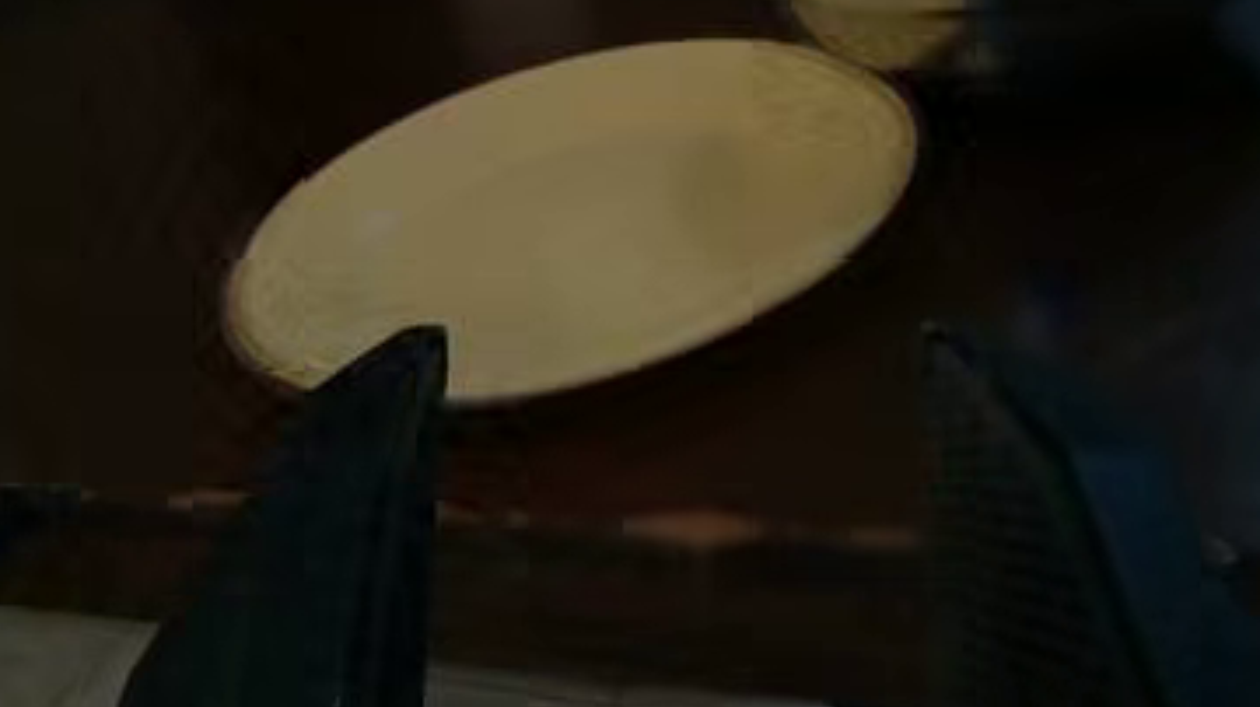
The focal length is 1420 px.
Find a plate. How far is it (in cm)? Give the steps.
Pixel: (586, 218)
Edge pixels: (225, 322), (914, 125)
Span in the image = sqrt((914 - 225)^2 + (322 - 125)^2) = 717 px
Physical span: about 20.1 cm
Depth = focal length * physical span / span in the image = 1420 * 20.1 / 717 = 39.8 cm
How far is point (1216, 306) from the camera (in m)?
0.315
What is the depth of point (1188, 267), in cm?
32.8
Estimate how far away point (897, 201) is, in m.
0.381
